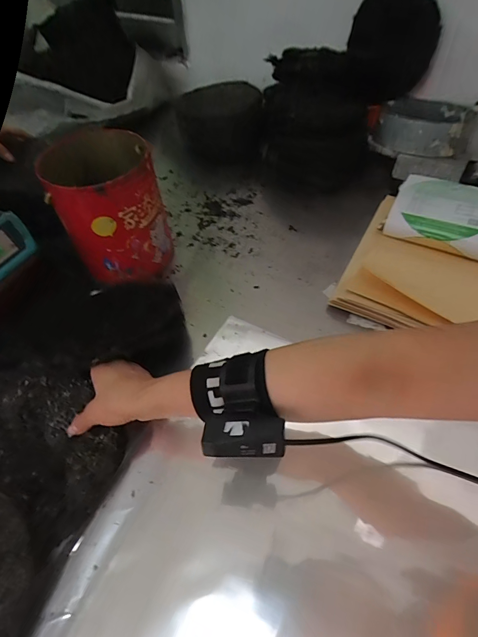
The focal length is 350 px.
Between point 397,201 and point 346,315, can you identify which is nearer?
point 346,315

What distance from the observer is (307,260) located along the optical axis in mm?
606

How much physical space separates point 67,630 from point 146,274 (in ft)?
1.471

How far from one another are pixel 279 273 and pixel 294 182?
241 mm

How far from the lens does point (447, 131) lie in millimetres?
617

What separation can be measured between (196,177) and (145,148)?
0.265m

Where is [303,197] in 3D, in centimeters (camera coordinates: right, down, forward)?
(13.5, -25.4, 72.7)

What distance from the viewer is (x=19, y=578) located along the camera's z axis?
1.034 ft

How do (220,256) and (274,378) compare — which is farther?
(220,256)

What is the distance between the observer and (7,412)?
1.387 feet

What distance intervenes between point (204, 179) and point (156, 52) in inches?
23.00

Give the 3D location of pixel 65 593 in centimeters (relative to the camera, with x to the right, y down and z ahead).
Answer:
(-16.3, 25.7, 32.6)

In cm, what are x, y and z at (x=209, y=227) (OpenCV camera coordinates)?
(-5.8, -18.1, 68.8)

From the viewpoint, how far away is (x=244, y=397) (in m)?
0.317

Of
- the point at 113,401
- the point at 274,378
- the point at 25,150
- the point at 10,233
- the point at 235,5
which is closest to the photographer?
the point at 274,378

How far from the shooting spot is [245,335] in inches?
19.83

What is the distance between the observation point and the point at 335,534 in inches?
17.40

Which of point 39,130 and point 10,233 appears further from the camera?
point 39,130

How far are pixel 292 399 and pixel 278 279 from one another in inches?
12.31

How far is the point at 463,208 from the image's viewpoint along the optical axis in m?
0.571

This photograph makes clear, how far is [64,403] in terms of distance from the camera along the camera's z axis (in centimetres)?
42.6

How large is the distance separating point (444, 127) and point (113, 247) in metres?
0.600

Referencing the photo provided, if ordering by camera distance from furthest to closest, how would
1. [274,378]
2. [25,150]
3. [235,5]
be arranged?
[235,5] → [25,150] → [274,378]
